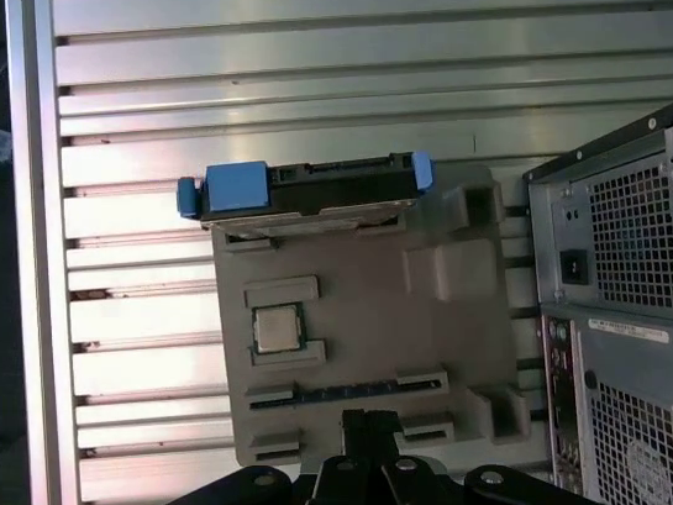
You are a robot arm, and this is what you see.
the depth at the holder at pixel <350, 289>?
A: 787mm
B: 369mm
B
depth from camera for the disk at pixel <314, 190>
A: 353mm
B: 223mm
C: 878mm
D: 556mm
B
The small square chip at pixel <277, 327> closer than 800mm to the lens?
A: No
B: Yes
B
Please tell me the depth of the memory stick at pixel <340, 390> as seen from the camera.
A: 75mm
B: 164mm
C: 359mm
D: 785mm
C
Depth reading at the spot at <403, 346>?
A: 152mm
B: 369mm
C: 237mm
B
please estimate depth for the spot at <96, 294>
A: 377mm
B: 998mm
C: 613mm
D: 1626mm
A
